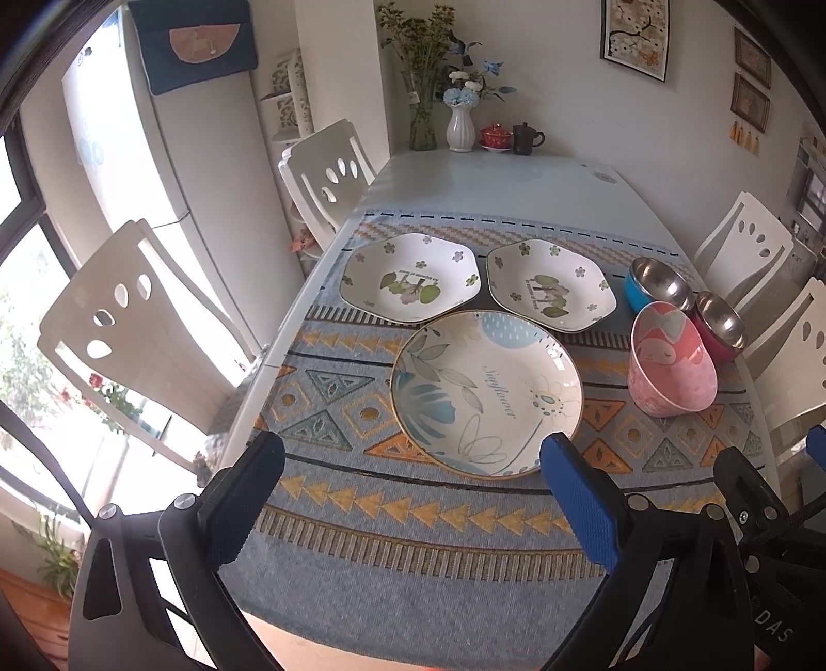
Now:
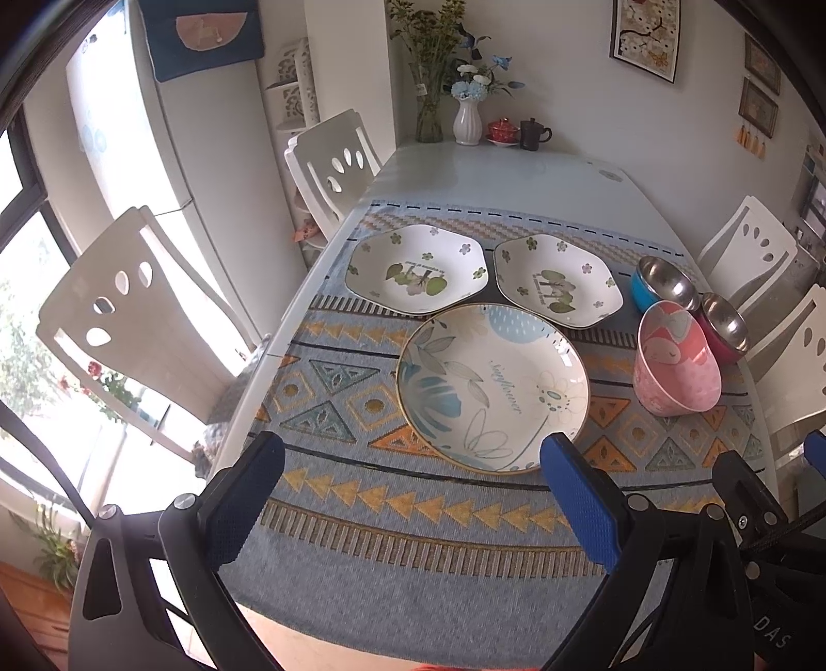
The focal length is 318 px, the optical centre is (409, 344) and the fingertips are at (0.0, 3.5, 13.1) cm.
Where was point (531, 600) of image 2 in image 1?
[528, 602]
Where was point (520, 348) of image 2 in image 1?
[514, 353]
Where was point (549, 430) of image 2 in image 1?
[545, 432]
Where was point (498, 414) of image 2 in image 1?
[492, 419]
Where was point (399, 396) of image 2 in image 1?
[393, 403]
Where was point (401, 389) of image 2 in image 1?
[395, 397]
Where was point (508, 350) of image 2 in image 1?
[502, 356]
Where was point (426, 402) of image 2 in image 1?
[421, 409]
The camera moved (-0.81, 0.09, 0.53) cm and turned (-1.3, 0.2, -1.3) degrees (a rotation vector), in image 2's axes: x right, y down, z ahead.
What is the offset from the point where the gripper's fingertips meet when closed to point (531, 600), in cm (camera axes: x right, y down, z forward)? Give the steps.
In image 1: (528, 602)
Lens distortion: too large to triangulate
Depth by eye ~ 19.4 cm
Right of the camera ~ 10.6 cm
Down from the camera ~ 22.3 cm
From the fingertips = (right, down, depth) - fingertips = (10.6, 22.3, 19.4) - (0.0, 3.5, 13.1) = (10.6, 18.8, 6.3) cm
Would the fingertips close on that exact spot? no
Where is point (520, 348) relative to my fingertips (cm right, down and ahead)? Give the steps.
In image 1: (514, 353)
Lens distortion: small
With the camera's turn undone = (514, 353) rotated by (1.3, -0.2, 1.3) degrees = (513, 348)
Disparity in x = 513 - 520 = -7 px, too small to triangulate
Depth by eye ~ 35.4 cm
Right of the camera ~ 12.9 cm
Down from the camera ~ 0.4 cm
From the fingertips = (right, down, depth) - fingertips = (12.9, 0.4, 35.4) - (0.0, 3.5, 13.1) = (12.9, -3.1, 22.3) cm
Would the fingertips close on that exact spot? no
